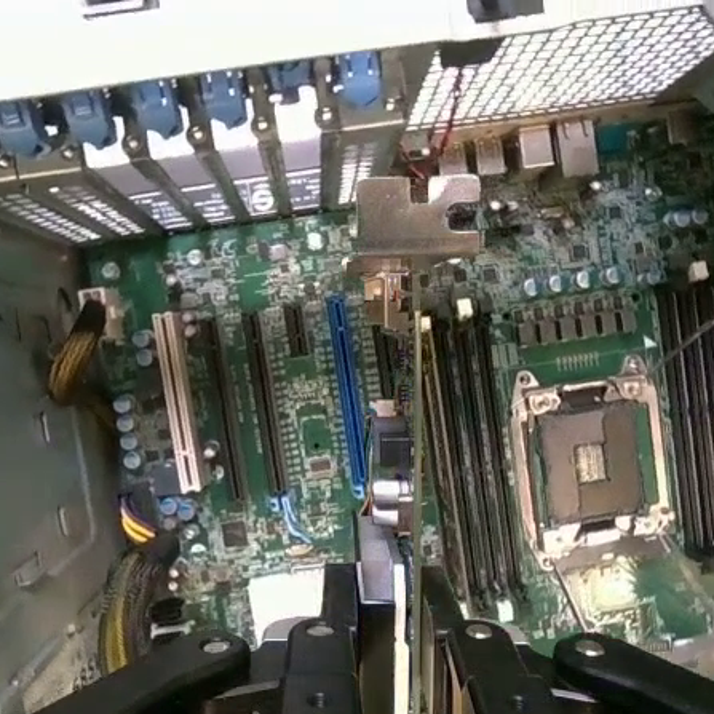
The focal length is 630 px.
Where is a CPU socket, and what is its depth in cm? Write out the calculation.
Location: (588, 446)
Endpoints: (579, 383), (600, 544)
Apparent size = sqrt((600 - 579)^2 + (544 - 383)^2) = 162 px
Actual size ≈ 8.1 cm
Depth = focal length * actual size / apparent size = 630 * 8.1 / 162 = 31.5 cm
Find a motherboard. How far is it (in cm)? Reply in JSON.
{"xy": [596, 502], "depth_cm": 31.5}
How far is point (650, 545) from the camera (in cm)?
31.4
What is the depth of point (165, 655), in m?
0.097
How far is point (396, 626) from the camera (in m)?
0.126
